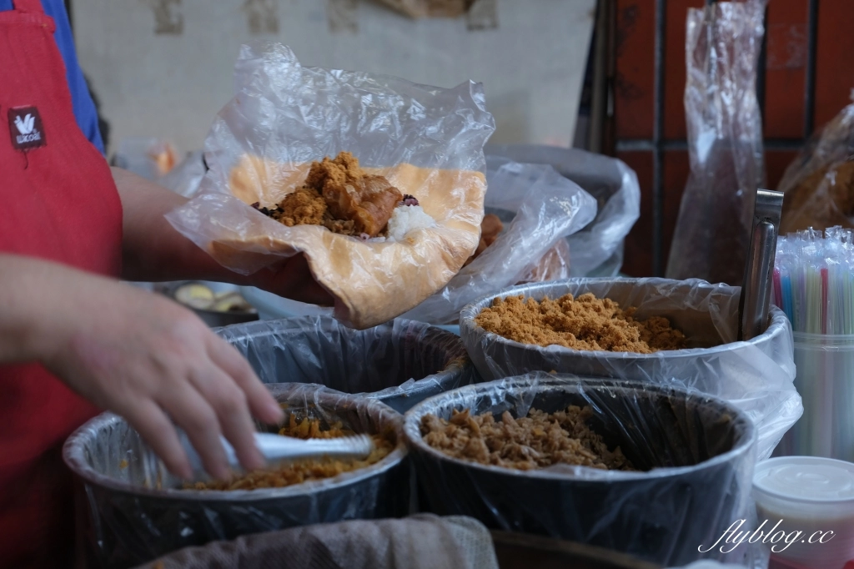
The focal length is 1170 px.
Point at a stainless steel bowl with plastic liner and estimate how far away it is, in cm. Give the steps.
Position in the image: (687, 367)
Opposite edges: (462, 316), (792, 370)
Size in pixels = sqrt((792 - 462)**2 + (370 - 316)**2) = 334 px
Real size ~ 24.0 cm
Distance = focal length * real size / size in pixels = 1170 * 24.0 / 334 = 84.1 cm
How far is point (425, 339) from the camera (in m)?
1.006
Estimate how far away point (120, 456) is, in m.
0.822
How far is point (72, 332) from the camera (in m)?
0.634
